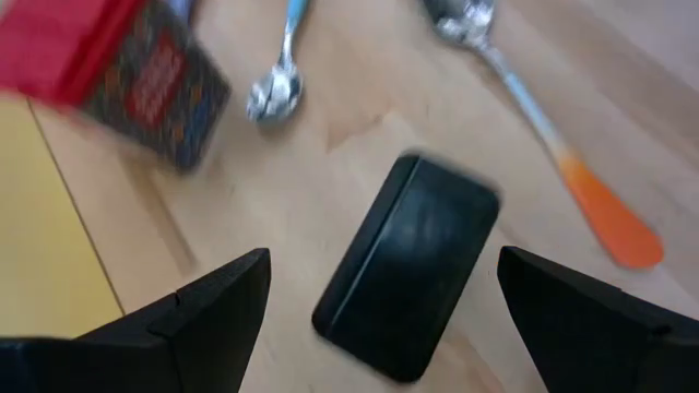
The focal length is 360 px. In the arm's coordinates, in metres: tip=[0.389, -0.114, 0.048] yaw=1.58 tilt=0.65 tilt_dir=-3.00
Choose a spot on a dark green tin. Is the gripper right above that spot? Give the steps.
Dark green tin: at (410, 265)
Going straight down, the gripper lands at: (385, 261)
Offset right in the image ≈ 0.006 m
Offset up in the image ≈ -0.003 m
Image right, in the arm's axes = (cos(yaw), sin(yaw)) = (cos(1.58), sin(1.58)) = (-0.009, 1.000)
Image up, in the arm's axes = (-sin(yaw), cos(yaw)) = (-1.000, -0.009)
Move = offset right * image right + offset up * image up = 0.006 * (-0.009, 1.000) + (-0.003) * (-1.000, -0.009) = (0.003, 0.006) m
Target = tip + move = (0.389, -0.114) + (0.003, 0.006) = (0.392, -0.108) m
Distance to move = sqrt(0.003^2 + 0.006^2) = 0.007 m
Lined up (within 0.02 m)? 0.007 < 0.02, so yes
